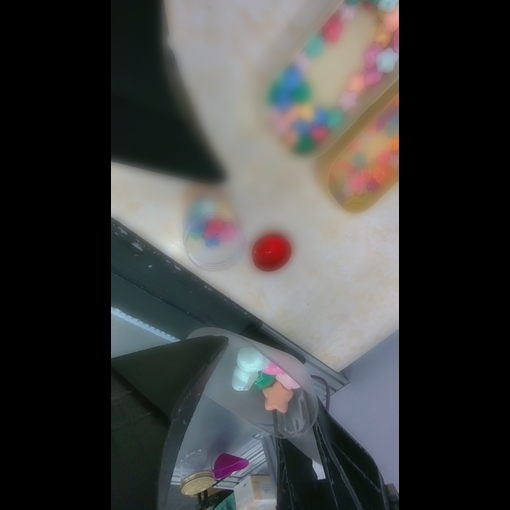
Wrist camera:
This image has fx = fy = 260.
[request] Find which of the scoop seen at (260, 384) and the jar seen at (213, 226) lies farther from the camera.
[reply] Looks like the jar.
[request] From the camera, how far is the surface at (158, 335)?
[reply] 454mm.
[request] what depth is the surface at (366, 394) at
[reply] Around 676mm.
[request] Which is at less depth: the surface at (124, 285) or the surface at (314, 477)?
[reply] The surface at (314, 477) is in front.
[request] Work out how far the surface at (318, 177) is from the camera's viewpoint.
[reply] It's 358mm away.
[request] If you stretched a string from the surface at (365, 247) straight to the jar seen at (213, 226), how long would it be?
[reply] My estimate is 312mm.
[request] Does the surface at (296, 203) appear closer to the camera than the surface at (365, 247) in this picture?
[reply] Yes.
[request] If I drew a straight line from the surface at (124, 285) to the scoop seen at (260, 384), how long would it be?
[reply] Roughly 277mm.
